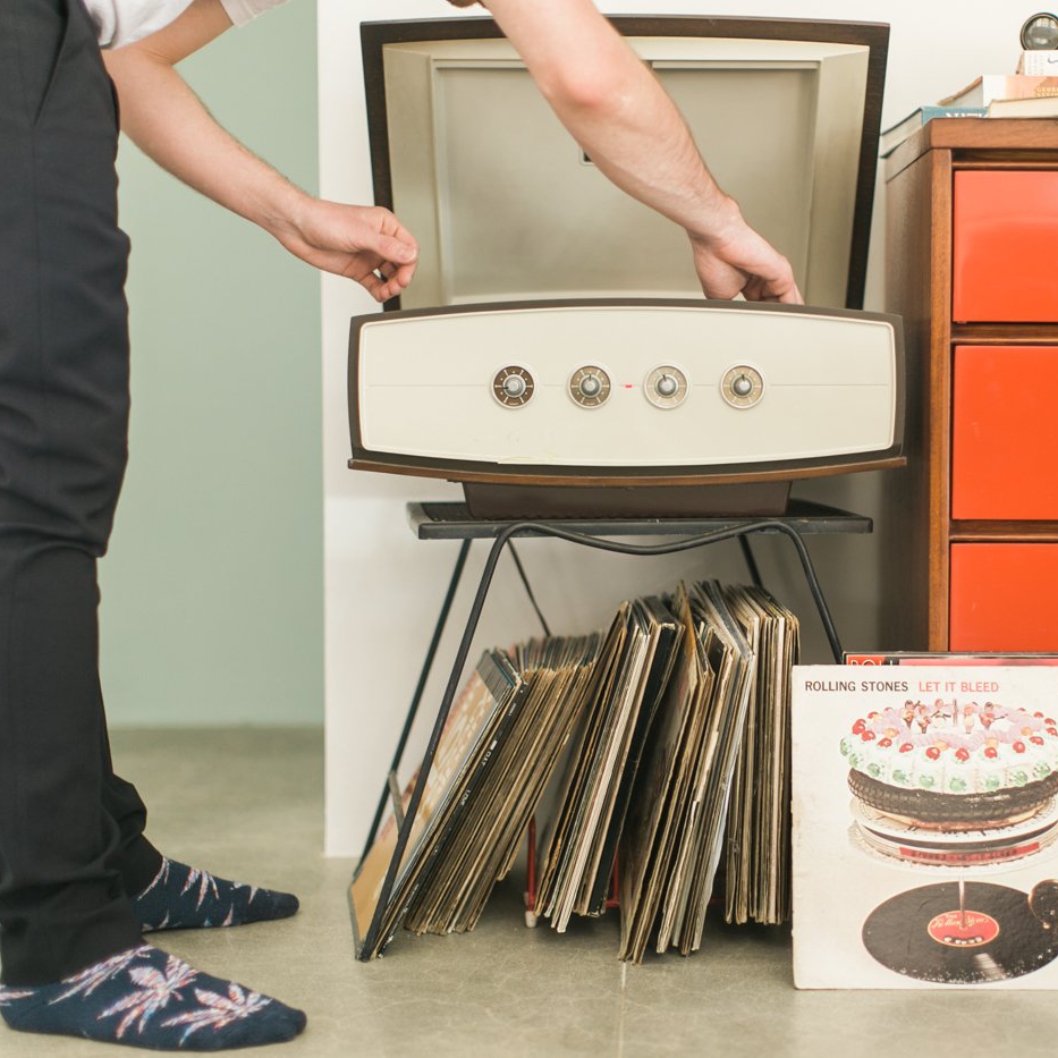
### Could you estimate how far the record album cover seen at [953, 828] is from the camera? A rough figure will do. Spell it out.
two hundred one centimetres

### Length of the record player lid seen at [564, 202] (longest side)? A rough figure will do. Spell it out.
fifty-six centimetres

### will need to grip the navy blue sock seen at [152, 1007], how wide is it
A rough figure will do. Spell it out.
nine centimetres

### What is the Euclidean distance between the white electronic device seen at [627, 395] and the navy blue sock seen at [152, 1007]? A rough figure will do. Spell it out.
seventy-two centimetres

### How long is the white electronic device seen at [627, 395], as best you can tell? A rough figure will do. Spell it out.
fifty-four centimetres

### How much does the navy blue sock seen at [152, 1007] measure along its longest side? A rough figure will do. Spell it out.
twenty-seven centimetres

